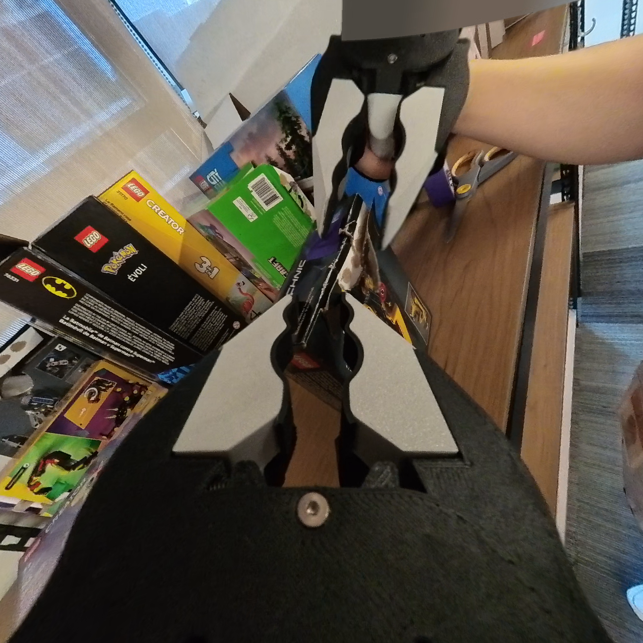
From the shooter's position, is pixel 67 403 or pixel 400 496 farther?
pixel 67 403

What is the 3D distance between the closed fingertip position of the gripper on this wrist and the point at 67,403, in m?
0.367

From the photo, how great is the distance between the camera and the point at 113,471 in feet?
0.198

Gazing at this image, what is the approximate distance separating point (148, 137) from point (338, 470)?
744 millimetres

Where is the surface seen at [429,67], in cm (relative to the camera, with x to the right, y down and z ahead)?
(6.6, -15.6, 16.6)

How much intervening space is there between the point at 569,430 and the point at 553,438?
621 mm

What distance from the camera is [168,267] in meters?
0.327

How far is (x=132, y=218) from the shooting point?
0.314 metres

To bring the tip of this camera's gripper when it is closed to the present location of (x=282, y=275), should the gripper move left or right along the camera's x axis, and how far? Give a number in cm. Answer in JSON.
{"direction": "left", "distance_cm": 5.3}

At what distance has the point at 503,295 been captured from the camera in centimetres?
24.2

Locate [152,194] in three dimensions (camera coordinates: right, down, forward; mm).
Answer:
(-205, -154, 327)

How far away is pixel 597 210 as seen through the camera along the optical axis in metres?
1.522

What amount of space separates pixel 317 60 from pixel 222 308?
0.301 metres

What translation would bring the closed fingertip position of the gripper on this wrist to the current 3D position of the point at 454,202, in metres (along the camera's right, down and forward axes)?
(0.178, -0.145, 0.208)

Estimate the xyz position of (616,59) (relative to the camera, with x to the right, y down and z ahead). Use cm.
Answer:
(23.3, -20.7, 21.3)

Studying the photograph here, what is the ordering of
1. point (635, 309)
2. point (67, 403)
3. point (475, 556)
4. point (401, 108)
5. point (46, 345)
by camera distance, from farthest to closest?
point (635, 309) → point (46, 345) → point (67, 403) → point (401, 108) → point (475, 556)

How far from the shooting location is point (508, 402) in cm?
19.2

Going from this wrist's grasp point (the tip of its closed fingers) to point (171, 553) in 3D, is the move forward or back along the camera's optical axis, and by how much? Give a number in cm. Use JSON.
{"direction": "back", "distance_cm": 10.8}

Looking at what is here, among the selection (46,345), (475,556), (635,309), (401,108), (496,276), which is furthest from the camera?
(635,309)

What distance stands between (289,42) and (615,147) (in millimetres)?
512

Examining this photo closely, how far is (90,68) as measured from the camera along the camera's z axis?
0.511 meters

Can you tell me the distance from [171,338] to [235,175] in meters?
0.215

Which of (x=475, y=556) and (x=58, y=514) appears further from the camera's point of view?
(x=58, y=514)

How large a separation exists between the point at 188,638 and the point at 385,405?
5.6 cm

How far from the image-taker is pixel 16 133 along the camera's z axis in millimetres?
443

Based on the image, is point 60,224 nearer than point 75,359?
Yes

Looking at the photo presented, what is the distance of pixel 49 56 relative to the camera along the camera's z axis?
0.471 meters
